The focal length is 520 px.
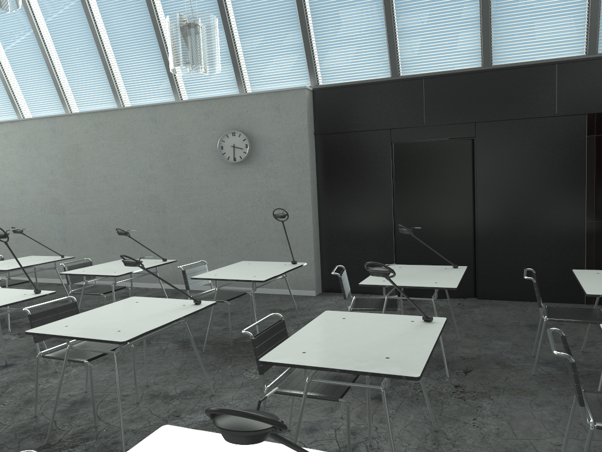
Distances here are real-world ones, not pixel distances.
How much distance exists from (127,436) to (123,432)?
28 cm

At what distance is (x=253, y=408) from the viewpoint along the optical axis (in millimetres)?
3342

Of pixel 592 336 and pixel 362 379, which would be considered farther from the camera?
pixel 592 336

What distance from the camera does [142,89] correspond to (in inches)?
286

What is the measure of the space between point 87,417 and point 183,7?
16.7ft

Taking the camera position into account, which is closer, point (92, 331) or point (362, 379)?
point (92, 331)

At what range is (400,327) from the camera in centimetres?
269

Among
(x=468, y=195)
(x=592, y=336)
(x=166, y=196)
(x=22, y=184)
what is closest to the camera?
(x=592, y=336)

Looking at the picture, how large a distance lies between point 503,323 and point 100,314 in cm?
362

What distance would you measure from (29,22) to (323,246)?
524cm

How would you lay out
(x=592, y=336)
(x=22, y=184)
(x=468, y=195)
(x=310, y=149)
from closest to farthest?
(x=592, y=336) < (x=468, y=195) < (x=310, y=149) < (x=22, y=184)

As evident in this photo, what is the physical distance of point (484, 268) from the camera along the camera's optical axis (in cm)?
585

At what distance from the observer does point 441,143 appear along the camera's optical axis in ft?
19.1

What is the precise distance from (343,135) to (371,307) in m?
2.80

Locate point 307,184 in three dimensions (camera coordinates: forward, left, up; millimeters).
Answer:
(6308, -75, 501)

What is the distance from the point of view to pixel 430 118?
5.89 m

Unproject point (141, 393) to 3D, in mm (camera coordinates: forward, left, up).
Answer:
(3645, 1112, -1169)

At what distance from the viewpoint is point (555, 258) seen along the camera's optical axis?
557 centimetres

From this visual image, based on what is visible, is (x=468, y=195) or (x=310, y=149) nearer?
(x=468, y=195)

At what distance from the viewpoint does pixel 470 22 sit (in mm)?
5546

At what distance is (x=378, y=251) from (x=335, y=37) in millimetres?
2557

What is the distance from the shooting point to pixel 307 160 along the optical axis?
20.6 ft

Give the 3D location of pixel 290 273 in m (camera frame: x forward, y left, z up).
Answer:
(6.53, 0.14, -0.59)
